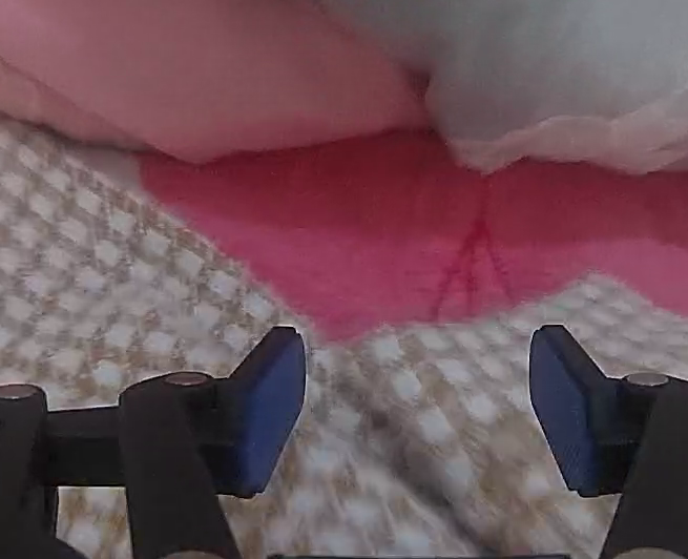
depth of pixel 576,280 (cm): 26.4
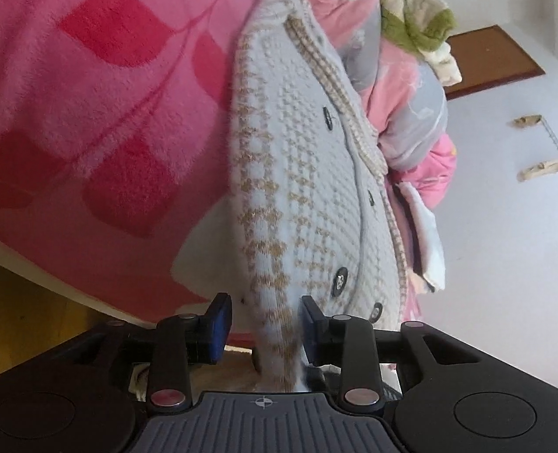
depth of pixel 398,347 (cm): 9.2
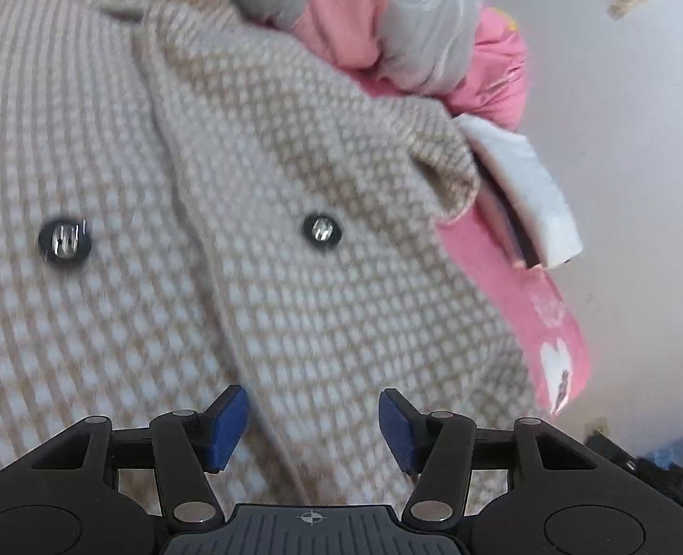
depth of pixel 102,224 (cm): 16.8
